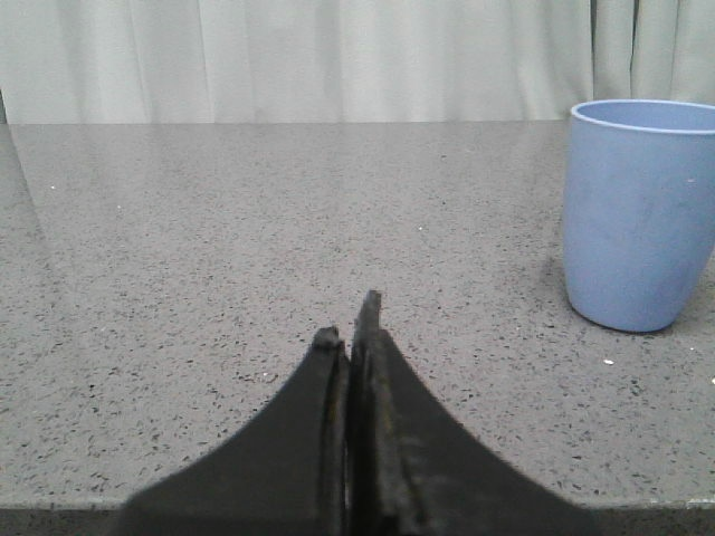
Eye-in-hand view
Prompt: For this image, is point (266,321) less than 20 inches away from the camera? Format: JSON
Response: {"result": true}

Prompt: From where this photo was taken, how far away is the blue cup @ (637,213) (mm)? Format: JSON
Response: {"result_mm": 247}

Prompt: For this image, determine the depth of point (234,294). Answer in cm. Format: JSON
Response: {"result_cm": 32.3}

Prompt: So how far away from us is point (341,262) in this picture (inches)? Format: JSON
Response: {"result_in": 14.2}

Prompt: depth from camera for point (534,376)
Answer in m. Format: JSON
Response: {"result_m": 0.248}

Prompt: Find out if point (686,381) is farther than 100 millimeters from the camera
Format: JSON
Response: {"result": true}

